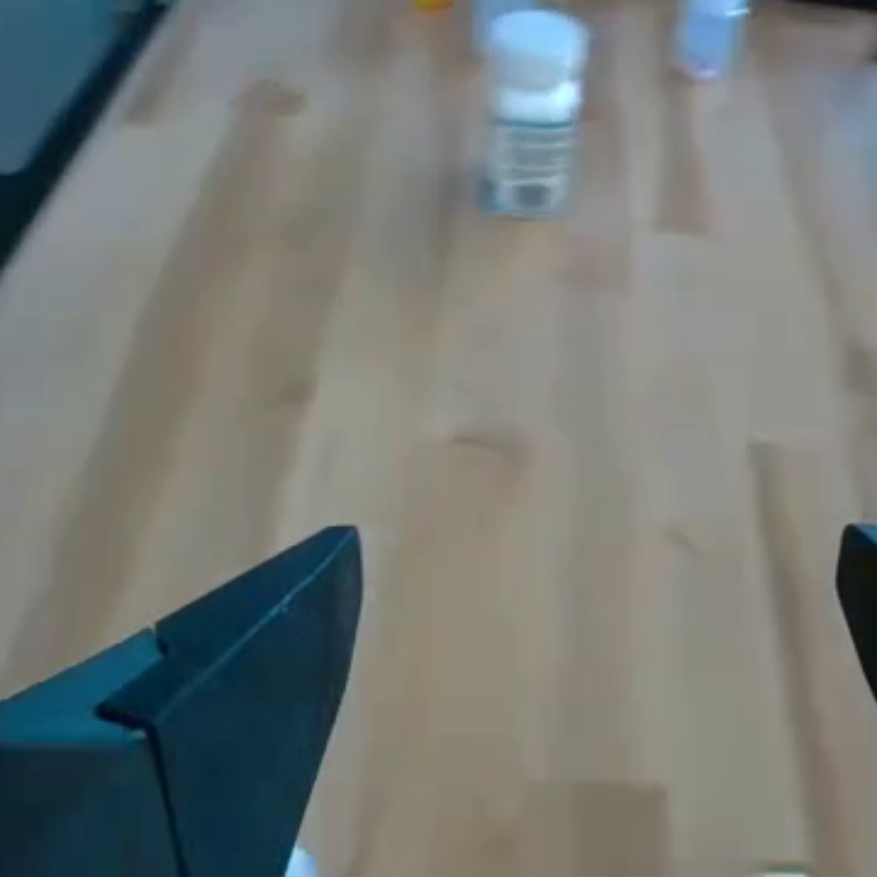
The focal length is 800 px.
Question: I'm aiming for the white cap near (537, 52): left or right from here?
Answer: Left.

Question: How far does the arm still need to advance before the fingertips are even with the white cap near (537, 52)? Measure in inches.
Answer: About 10.9 inches.

Question: My hand camera: how far up or down to the white cap near (537, 52) from my aim? Measure in inches.
Answer: Up 3.6 inches.

